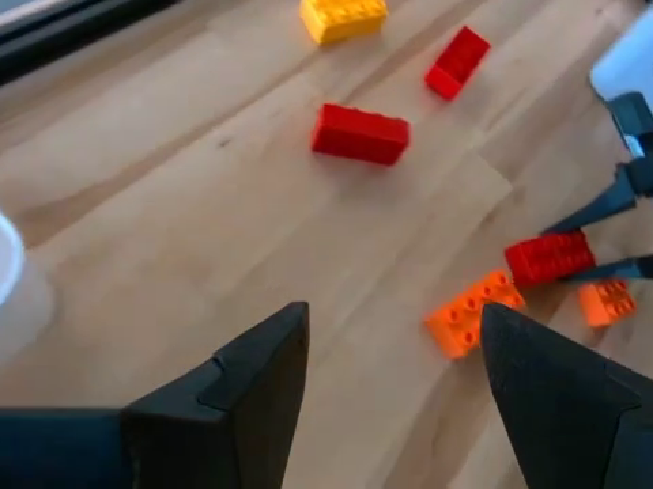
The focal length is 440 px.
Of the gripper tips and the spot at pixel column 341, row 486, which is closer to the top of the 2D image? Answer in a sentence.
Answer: The gripper tips are nearer the top of the 2D image than the spot at pixel column 341, row 486.
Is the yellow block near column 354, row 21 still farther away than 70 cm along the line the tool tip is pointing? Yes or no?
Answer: No.
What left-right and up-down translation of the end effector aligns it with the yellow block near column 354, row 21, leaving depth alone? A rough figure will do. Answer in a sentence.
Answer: I'd say 2 cm left and 11 cm up.
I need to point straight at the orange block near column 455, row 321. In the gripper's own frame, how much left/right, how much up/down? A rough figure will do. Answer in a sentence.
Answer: The gripper should go 5 cm right and 8 cm down.
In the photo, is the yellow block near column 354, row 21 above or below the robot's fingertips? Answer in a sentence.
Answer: In the photo, the yellow block near column 354, row 21 is above the robot's fingertips.
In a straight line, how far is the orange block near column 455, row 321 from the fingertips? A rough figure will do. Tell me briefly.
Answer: Estimated at 18 cm.
